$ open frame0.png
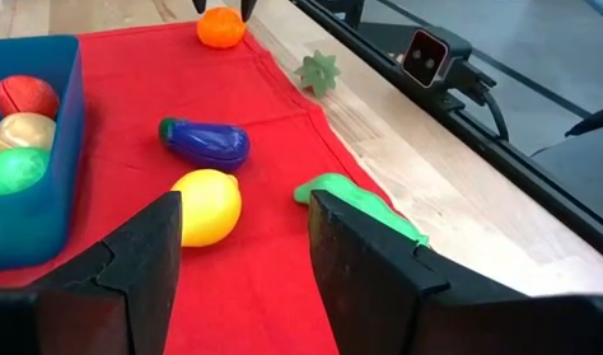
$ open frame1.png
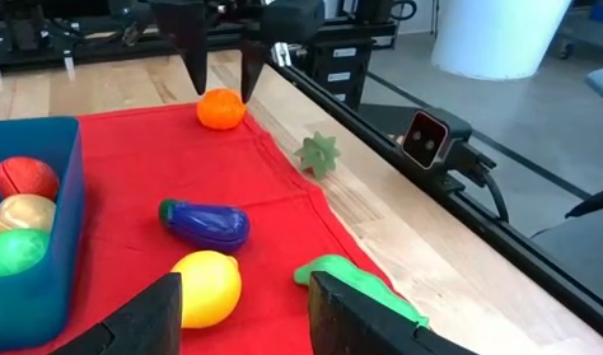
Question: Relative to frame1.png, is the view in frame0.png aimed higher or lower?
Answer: lower

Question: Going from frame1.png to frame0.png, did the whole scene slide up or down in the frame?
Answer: up

